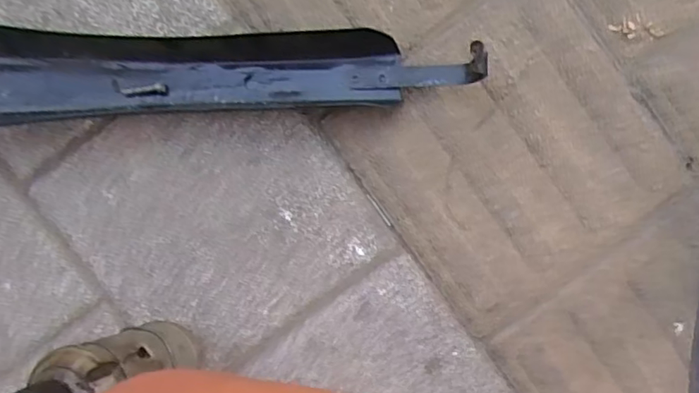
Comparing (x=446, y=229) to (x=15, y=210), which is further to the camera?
(x=15, y=210)

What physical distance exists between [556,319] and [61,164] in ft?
1.537

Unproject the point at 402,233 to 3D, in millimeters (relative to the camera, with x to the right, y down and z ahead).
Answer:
(50, 34, 506)

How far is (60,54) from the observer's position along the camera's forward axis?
21.08 inches

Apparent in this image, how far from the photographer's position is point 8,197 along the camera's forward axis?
56.1 centimetres

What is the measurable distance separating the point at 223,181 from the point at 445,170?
0.200 m

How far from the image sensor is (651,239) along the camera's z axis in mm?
467

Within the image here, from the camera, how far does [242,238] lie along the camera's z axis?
530 millimetres

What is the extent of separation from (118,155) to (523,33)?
0.379m

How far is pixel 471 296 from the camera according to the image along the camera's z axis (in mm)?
488

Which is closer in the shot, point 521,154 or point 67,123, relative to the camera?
point 521,154

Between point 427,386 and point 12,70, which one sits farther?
point 12,70

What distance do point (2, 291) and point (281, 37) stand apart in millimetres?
341

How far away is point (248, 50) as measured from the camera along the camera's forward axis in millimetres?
524

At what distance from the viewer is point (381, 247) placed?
1.682ft

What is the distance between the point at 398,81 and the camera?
50.2cm

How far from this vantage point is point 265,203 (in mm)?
527

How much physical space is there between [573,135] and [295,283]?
0.286 metres

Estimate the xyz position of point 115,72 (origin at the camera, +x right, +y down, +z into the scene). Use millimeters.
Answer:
(-194, -102, 541)

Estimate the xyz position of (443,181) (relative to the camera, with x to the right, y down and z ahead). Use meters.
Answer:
(0.087, -0.013, 0.502)

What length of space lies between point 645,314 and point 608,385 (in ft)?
0.242
